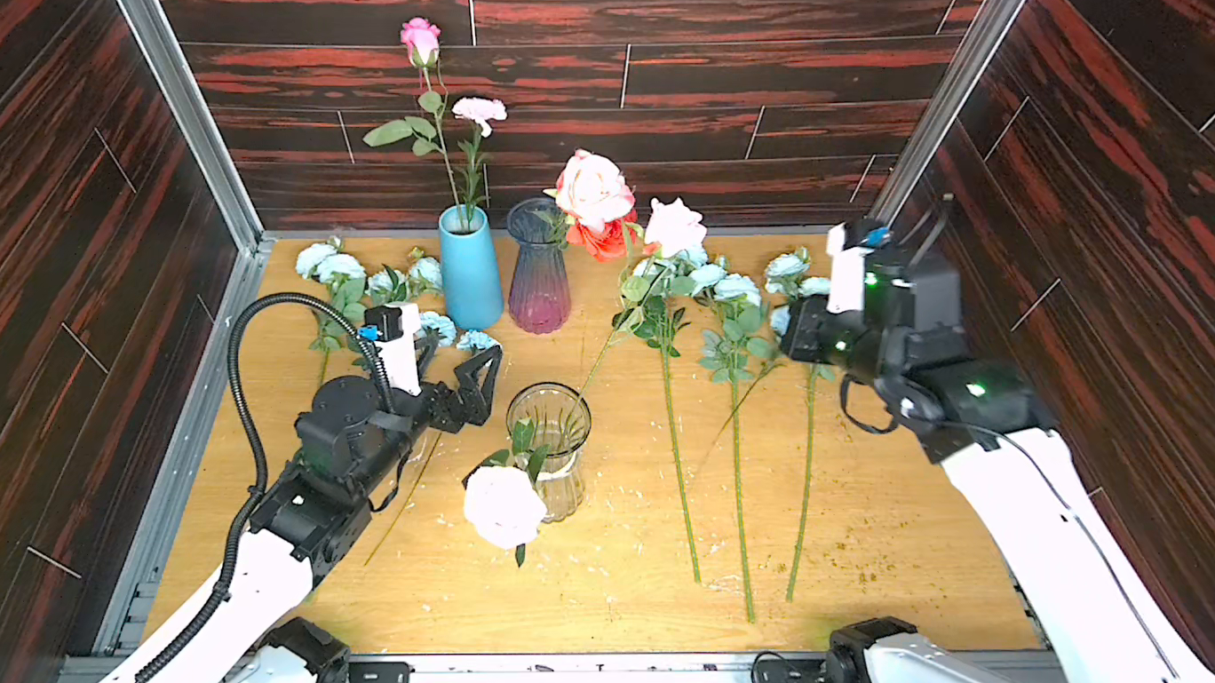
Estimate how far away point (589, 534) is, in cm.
87.5
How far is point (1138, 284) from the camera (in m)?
0.711
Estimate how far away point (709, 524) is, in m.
0.887
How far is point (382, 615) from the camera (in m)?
0.819
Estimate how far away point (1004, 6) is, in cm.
89.5
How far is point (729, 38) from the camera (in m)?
0.940
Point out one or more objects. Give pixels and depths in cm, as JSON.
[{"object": "small blue flower sprig", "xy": [352, 289], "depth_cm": 109.3}, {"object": "pink carnation flower", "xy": [485, 110], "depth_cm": 90.4}, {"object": "pink rose bud stem", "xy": [421, 36], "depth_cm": 86.1}, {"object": "pink rose leafy stem", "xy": [588, 186], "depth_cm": 67.2}]
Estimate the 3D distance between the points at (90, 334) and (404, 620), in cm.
53.4
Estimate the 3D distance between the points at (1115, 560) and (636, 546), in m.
0.529
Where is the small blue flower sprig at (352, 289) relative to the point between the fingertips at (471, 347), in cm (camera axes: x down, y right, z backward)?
-7.1, -23.1, -34.7
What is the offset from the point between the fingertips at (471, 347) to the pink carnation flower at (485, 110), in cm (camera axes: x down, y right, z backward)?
-31.6, 0.5, -15.8
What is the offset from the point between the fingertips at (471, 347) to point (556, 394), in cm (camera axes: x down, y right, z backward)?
5.9, 9.9, -3.5
